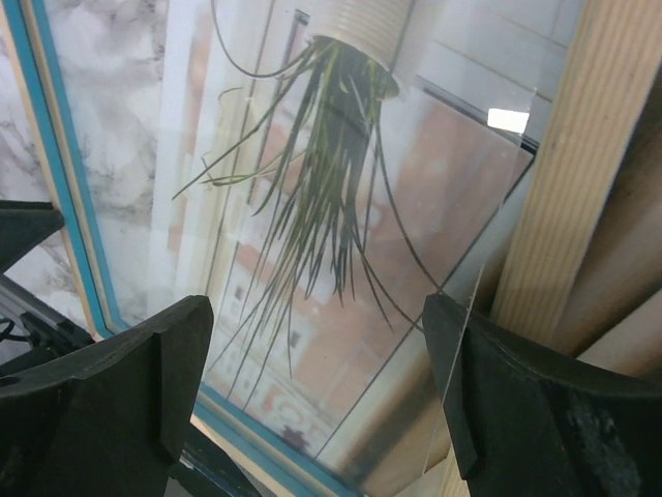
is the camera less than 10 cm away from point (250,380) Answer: No.
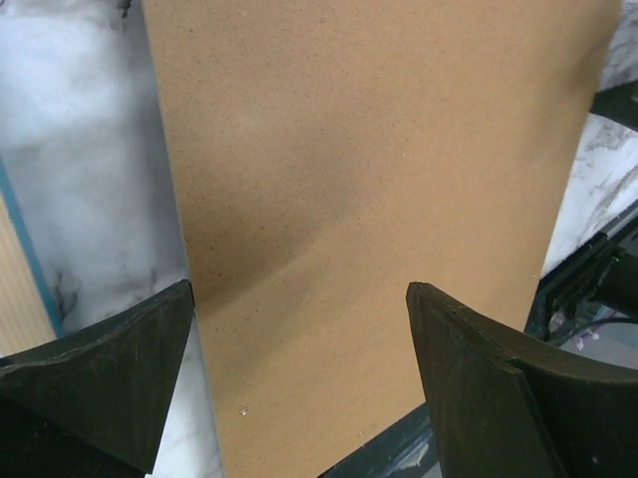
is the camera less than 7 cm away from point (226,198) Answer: No.
